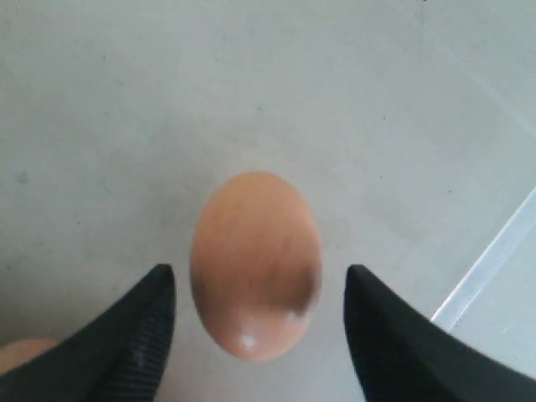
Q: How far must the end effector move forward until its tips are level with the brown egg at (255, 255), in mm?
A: 6
